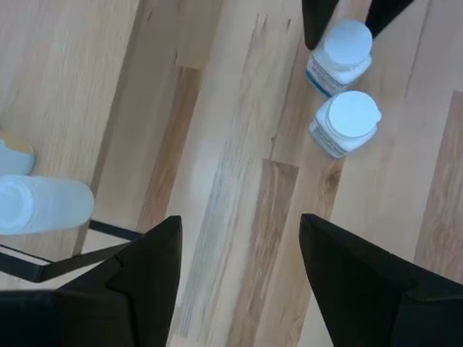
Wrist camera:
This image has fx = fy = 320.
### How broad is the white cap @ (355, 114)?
4.1 cm

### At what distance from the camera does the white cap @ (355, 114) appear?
26.1 cm

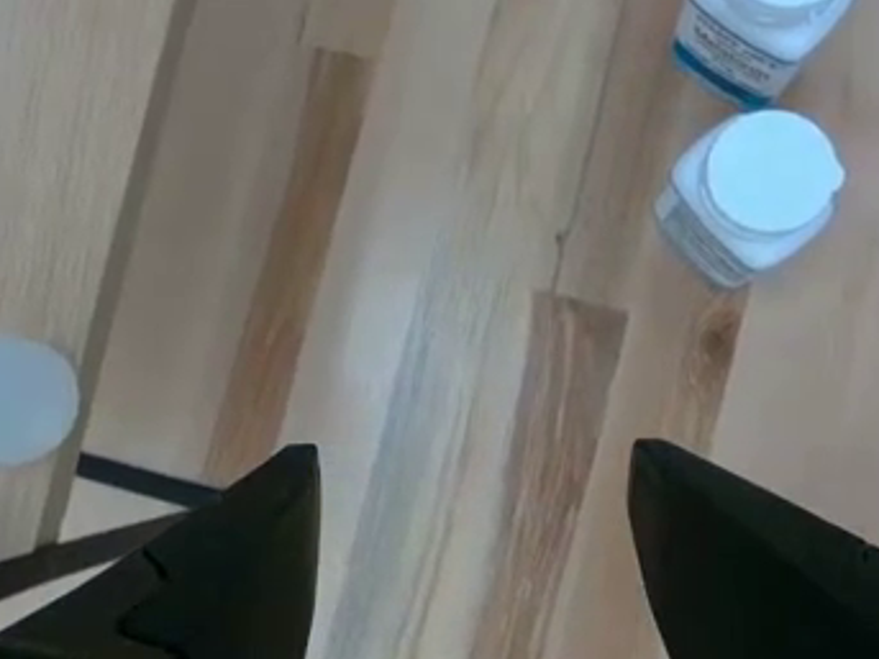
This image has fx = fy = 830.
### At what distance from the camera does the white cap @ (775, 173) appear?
25.8 cm

